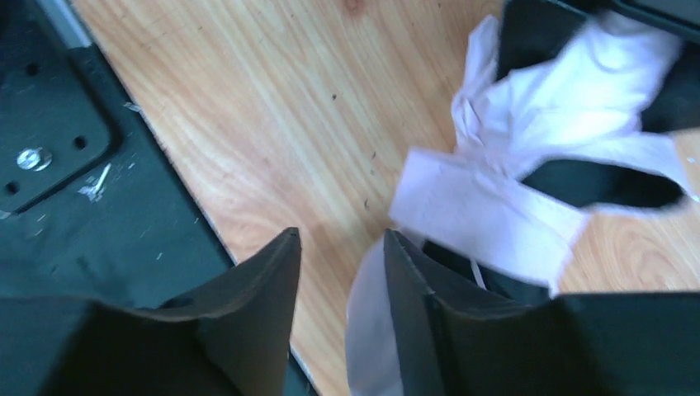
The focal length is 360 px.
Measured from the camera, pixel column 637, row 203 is 9 centimetres away.
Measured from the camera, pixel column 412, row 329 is 10 centimetres away.
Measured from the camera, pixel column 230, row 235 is 17 centimetres away.
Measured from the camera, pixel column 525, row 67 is 11 centimetres away.
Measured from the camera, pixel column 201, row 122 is 17 centimetres away.
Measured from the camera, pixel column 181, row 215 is 17 centimetres away.
